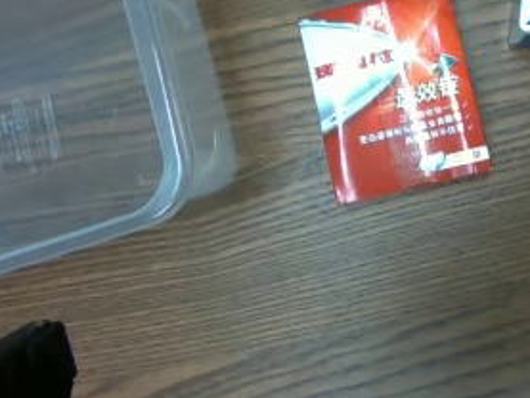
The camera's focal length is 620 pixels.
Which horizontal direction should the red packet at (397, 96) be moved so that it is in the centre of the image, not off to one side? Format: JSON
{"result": "left"}
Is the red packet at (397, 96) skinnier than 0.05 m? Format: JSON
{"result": false}
